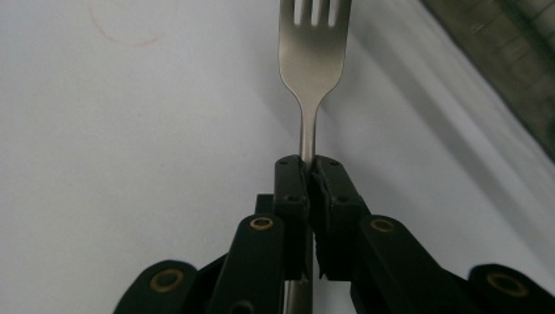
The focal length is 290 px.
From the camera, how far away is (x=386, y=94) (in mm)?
121

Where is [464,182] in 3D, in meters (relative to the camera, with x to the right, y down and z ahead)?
(0.081, 0.011, 0.123)

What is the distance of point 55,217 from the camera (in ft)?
0.420

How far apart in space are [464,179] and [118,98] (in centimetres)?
15.5

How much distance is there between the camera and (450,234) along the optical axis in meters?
0.124

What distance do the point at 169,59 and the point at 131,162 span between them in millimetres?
48

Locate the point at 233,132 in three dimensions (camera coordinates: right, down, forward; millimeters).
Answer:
(-19, -10, 124)

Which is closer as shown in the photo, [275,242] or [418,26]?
[275,242]

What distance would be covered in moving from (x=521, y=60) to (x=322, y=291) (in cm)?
12.5

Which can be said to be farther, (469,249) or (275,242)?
(469,249)

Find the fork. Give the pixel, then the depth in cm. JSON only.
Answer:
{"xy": [313, 59], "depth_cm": 9.2}

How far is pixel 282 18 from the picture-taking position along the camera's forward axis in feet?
0.302

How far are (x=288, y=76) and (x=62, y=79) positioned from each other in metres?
0.104

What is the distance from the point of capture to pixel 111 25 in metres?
0.122

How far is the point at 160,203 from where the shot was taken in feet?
0.414

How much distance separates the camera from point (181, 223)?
0.415ft

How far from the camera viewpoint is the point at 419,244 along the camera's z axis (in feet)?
0.204
